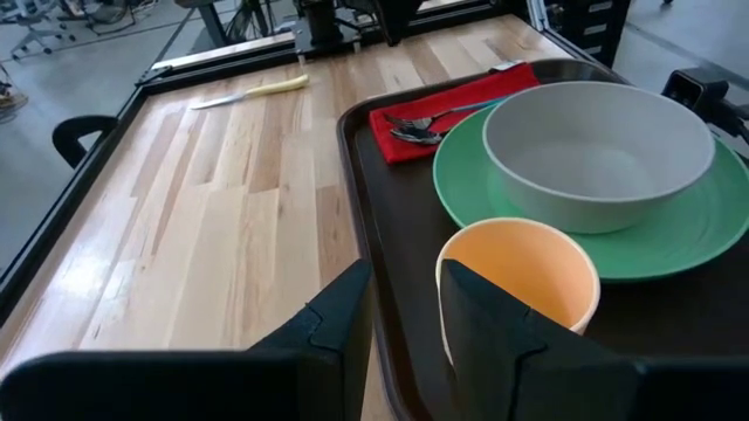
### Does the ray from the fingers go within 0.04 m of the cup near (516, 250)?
No.

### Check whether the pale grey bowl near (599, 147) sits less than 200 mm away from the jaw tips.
No.

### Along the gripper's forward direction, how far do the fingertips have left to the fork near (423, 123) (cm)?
Around 40.3 cm.

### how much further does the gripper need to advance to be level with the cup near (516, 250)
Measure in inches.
Around 5.1 in.

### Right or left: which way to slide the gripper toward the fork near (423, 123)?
Right.

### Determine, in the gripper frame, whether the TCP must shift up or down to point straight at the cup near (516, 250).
Down.

